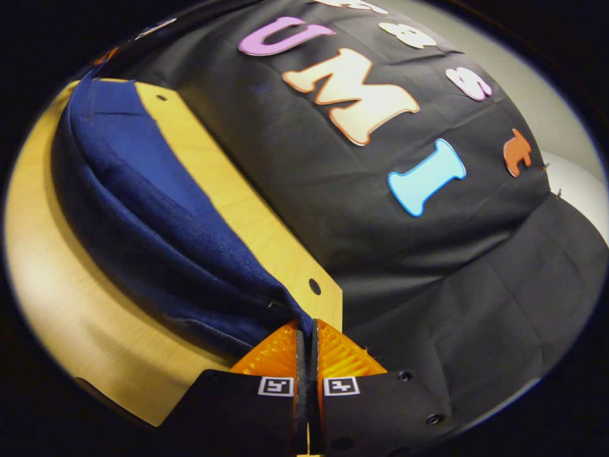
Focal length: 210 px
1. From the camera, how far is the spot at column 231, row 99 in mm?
467
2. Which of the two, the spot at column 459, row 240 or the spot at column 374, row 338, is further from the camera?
spot at column 374, row 338
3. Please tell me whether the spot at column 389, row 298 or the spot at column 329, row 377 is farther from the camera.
spot at column 389, row 298
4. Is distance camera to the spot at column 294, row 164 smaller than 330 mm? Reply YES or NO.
NO
